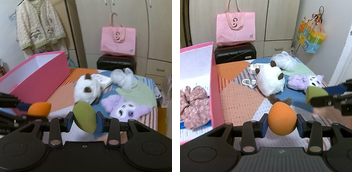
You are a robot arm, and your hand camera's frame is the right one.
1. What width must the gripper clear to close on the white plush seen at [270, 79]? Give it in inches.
2.8
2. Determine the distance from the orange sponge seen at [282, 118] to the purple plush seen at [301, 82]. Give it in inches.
7.7
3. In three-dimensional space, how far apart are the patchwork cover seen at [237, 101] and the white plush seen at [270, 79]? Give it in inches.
3.8
